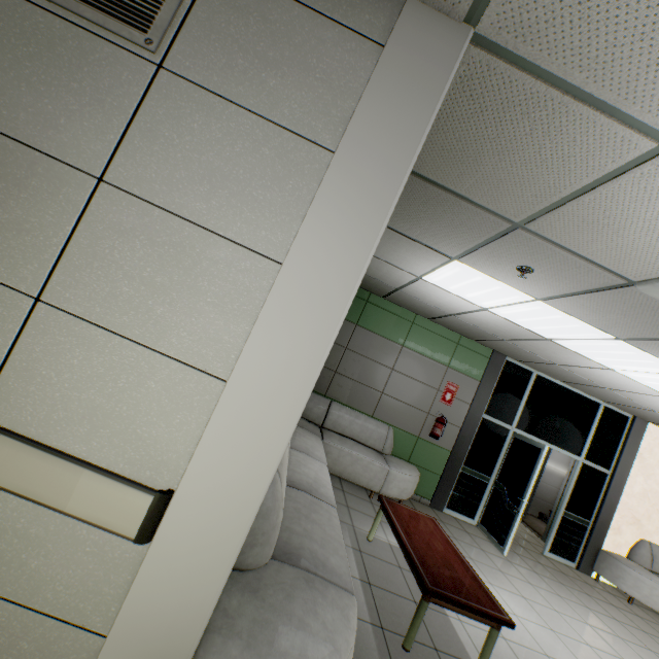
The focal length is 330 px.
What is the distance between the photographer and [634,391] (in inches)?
202

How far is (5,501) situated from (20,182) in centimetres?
113

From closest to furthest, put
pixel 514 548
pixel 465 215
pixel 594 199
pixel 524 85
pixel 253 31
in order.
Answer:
pixel 253 31 → pixel 524 85 → pixel 594 199 → pixel 465 215 → pixel 514 548

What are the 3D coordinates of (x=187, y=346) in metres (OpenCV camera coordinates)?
(-0.52, 0.06, 1.22)

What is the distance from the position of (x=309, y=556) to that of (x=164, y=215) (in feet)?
7.08

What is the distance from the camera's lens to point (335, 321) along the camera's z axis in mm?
1237

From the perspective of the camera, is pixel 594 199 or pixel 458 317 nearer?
pixel 594 199

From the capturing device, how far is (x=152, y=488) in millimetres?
1154

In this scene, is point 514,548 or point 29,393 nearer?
point 29,393

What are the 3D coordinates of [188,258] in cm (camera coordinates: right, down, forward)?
(-52, -26, 123)

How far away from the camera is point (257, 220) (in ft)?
4.12

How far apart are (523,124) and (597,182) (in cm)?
56

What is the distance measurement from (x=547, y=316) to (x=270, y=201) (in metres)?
3.73

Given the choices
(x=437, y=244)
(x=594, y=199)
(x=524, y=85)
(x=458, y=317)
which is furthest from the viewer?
(x=458, y=317)

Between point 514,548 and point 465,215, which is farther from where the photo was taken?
point 514,548

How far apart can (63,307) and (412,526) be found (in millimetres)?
3783

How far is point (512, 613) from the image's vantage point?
151 inches

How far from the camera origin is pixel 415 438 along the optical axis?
21.0ft

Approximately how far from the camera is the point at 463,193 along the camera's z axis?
2.32 m

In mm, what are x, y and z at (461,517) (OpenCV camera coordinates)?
(2580, 3665, 6426)

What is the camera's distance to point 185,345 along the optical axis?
1.22 meters

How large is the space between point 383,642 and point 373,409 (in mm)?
3899

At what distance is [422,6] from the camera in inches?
51.6
